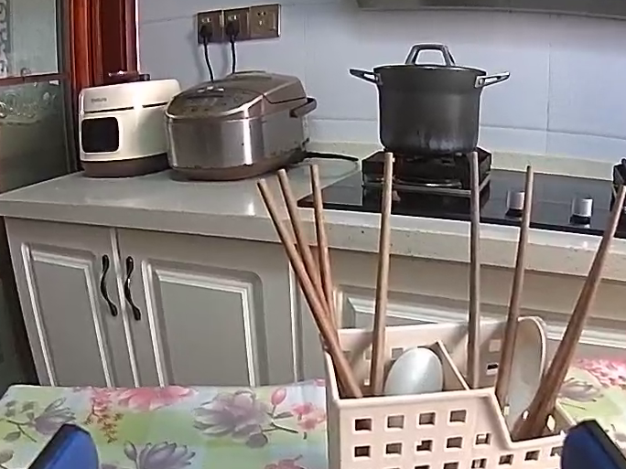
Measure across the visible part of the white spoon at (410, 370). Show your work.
True size ≈ 3.4 cm
Opposite edges: (388, 372), (443, 368)
Apparent size = √((443 − 388)² + (372 − 368)²) = 55 px
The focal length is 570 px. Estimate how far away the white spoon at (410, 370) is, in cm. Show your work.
Distance from the camera = focal length × true size ÷ apparent size = 570 × 3.4 ÷ 55 = 35.2 cm
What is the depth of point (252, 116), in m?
1.105
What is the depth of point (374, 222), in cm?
81.5
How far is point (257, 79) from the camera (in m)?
1.170
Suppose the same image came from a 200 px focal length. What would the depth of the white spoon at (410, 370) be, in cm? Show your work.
Distance from the camera = focal length × true size ÷ apparent size = 200 × 3.4 ÷ 55 = 12.4 cm
